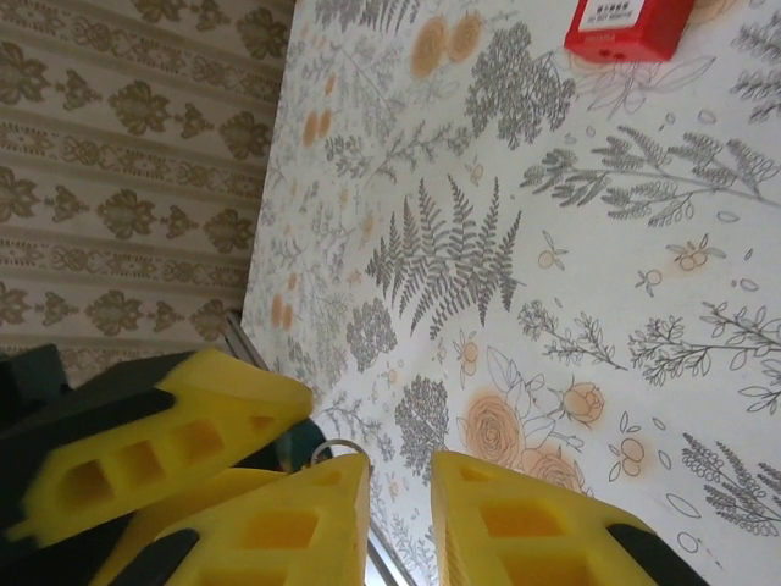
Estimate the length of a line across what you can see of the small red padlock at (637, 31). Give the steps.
Actual size ≈ 4.1 cm
Endpoints: (569, 31), (682, 31)
Size in pixels = 682 - 569 = 113 px
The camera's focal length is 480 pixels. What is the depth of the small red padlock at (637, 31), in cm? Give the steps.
Depth = focal length · actual size / size in pixels = 480 · 4.1 / 113 = 17.4 cm
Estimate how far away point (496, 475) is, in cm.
7.8
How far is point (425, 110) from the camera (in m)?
0.319
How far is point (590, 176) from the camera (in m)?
0.203
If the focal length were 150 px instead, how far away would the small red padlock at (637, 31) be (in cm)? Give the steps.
Depth = focal length · actual size / size in pixels = 150 · 4.1 / 113 = 5.4 cm
